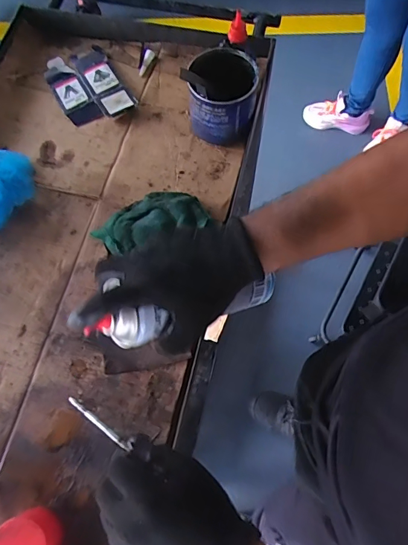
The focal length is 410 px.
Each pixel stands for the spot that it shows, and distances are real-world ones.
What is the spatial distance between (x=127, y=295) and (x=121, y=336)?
5.2 centimetres

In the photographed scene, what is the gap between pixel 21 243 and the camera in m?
0.607

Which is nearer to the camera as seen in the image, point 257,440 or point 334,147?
point 257,440

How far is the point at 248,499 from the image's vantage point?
4.003 ft

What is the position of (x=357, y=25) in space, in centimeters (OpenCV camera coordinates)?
(67.1, -108.1, 178.9)

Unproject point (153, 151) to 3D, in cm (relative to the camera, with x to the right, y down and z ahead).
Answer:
(-8.1, -19.3, 65.3)

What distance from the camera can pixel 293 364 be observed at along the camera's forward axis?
1.331m

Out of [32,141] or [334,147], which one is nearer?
[32,141]

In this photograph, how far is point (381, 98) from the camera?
154.1 cm

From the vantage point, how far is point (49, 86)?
699 millimetres

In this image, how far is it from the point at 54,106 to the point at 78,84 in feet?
0.179

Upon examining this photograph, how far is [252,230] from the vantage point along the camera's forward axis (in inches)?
14.29

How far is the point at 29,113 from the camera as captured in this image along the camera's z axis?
67.9 cm

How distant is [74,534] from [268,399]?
844 millimetres

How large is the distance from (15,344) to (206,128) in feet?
1.356

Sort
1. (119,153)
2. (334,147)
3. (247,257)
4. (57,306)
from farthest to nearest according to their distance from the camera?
1. (334,147)
2. (119,153)
3. (57,306)
4. (247,257)

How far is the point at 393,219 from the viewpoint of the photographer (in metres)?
0.351

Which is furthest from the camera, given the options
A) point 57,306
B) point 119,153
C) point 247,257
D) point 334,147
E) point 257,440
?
point 334,147

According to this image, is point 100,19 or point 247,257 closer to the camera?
point 247,257

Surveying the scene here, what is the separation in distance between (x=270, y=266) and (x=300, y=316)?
0.996m

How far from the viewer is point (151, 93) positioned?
2.276ft

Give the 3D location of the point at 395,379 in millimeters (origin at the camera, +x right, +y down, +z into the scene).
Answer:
(152, 84, 323)

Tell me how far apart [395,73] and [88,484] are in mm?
1571
